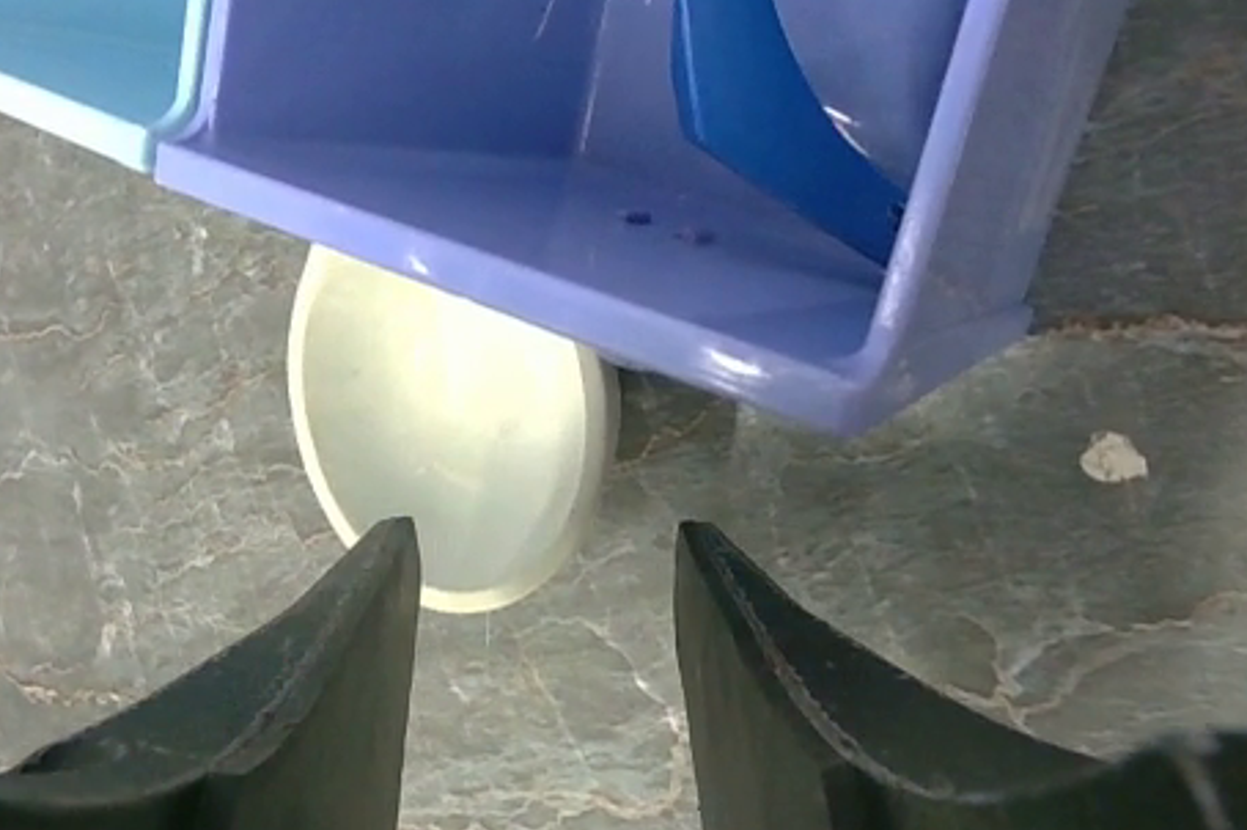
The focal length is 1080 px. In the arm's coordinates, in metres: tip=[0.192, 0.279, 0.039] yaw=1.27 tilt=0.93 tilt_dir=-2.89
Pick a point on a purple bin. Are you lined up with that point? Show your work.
Purple bin: pixel (512, 92)
Spot straight below the gripper: (563, 540)
Offset right in the picture: about -0.009 m
Offset up in the picture: about 0.062 m
Picture right, in the arm's axes = (cos(yaw), sin(yaw)) = (cos(1.27), sin(1.27)) = (0.296, 0.955)
Picture up, in the arm's axes = (-sin(yaw), cos(yaw)) = (-0.955, 0.296)
Move = offset right * picture right + offset up * picture up = -0.009 * (0.296, 0.955) + 0.062 * (-0.955, 0.296) = (-0.062, 0.010) m
New position = tip + move = (0.192, 0.279) + (-0.062, 0.010) = (0.130, 0.289) m
Length of the move = sqrt((-0.062)^2 + 0.010^2) = 0.063 m
Lined up (within 0.02 m)? 0.063 >= 0.02, so no
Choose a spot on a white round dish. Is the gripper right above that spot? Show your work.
White round dish: pixel (449, 438)
Spot straight below the gripper: (563, 540)
Offset right in the picture: about -0.027 m
Offset up in the picture: about 0.010 m
Picture right, in the arm's axes = (cos(yaw), sin(yaw)) = (cos(1.27), sin(1.27)) = (0.296, 0.955)
Picture up, in the arm's axes = (-sin(yaw), cos(yaw)) = (-0.955, 0.296)
Move = offset right * picture right + offset up * picture up = -0.027 * (0.296, 0.955) + 0.010 * (-0.955, 0.296) = (-0.018, -0.023) m
New position = tip + move = (0.192, 0.279) + (-0.018, -0.023) = (0.174, 0.256) m
Length of the move = sqrt((-0.018)^2 + (-0.023)^2) = 0.029 m
Lined up (within 0.02 m)? 0.029 >= 0.02, so no
